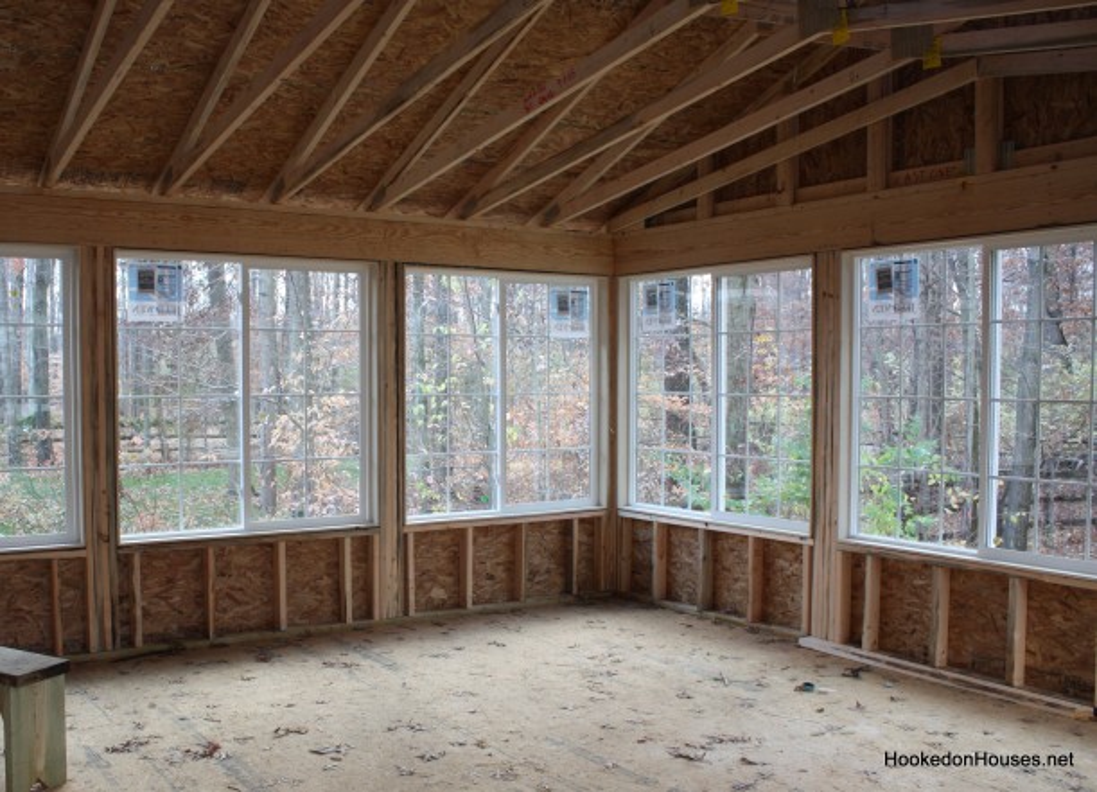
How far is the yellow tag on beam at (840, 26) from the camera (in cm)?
429.7
